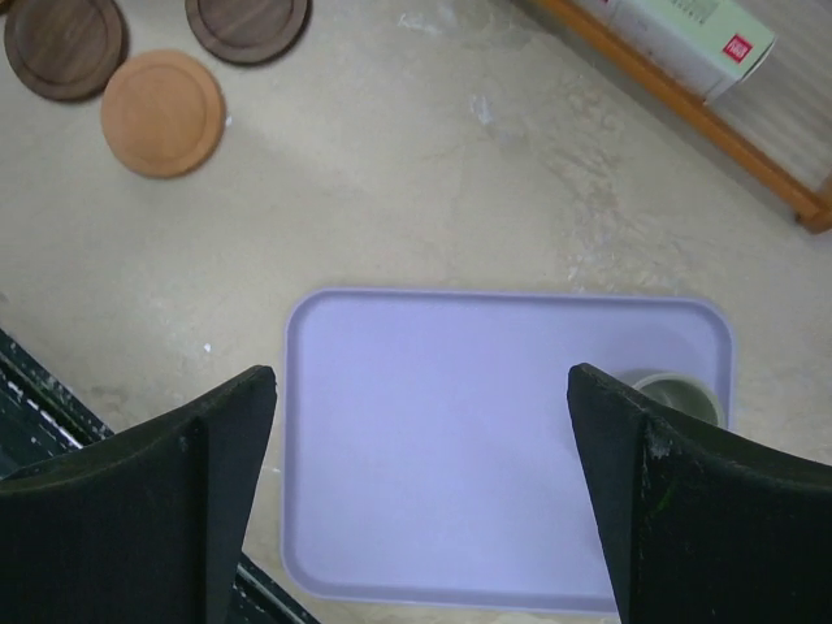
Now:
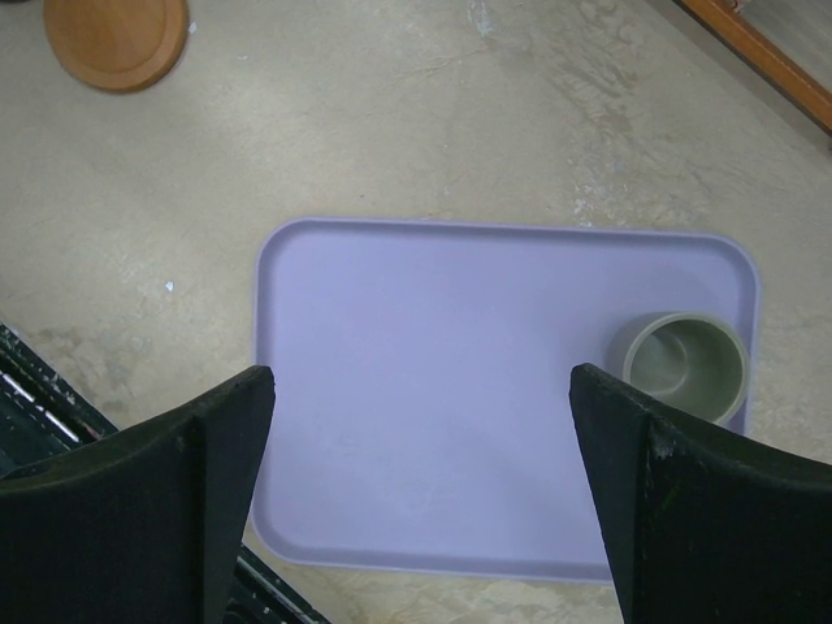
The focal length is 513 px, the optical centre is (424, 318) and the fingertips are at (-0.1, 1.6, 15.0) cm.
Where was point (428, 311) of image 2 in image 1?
[440, 366]
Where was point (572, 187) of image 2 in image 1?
[566, 256]
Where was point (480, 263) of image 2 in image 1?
[485, 324]
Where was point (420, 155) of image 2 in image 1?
[430, 229]
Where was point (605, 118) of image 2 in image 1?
[593, 196]
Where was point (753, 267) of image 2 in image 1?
[728, 326]
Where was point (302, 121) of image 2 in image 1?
[324, 201]
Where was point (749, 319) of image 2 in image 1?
[726, 373]
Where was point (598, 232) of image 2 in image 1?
[590, 297]
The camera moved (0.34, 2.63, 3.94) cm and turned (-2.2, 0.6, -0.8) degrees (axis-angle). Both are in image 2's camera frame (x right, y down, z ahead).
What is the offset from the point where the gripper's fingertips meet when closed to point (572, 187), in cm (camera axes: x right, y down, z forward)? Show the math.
Match in image 1: (566, 256)
Lens distortion: small
Without the rotation = (566, 256) rotated by (2.2, -0.6, 0.8) degrees = (562, 238)
Shift in y = 238 − 187 = 51 px
Pixels from centre = 238 − 318 = -80 px
Depth = (focal length × move down − pixels from centre × move ahead) ÷ shift = (513 × 2.63 − (-80) × 3.94) ÷ 51 = (1349.19 − (-315.2)) ÷ 51 = 1664.39 ÷ 51 = 32.6 cm
Right of the camera = (x − centre x) × depth ÷ focal length = (572 − 424) × 32.6 ÷ 513 = 9.4 cm
Down from the camera = (y − centre y) × depth ÷ focal length = (187 − 318) × 32.6 ÷ 513 = -8.3 cm
From the fingertips = (right, down, depth) − fingertips = (9.4, -8.3, 32.6) − (-0.1, 1.6, 15.0) = (9.5, -9.9, 17.6) cm
Between the fingers? no
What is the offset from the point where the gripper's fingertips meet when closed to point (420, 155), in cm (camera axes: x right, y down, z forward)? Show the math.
Match in image 1: (430, 229)
Lens distortion: small
Without the rotation = (430, 229) rotated by (2.2, -0.6, 0.8) degrees = (426, 209)
Shift in y = 209 − 155 = 54 px
Pixels from centre = 209 − 318 = -109 px
Depth = (focal length × move down − pixels from centre × move ahead) ÷ shift = (513 × 2.63 − (-109) × 3.94) ÷ 54 = (1349.19 − (-429.46)) ÷ 54 = 1778.65 ÷ 54 = 32.9 cm
Right of the camera = (x − centre x) × depth ÷ focal length = (420 − 424) × 32.9 ÷ 513 = -0.3 cm
Down from the camera = (y − centre y) × depth ÷ focal length = (155 − 318) × 32.9 ÷ 513 = -10.5 cm
From the fingertips = (right, down, depth) − fingertips = (-0.3, -10.5, 32.9) − (-0.1, 1.6, 15.0) = (-0.2, -12.1, 17.9) cm
Between the fingers? no
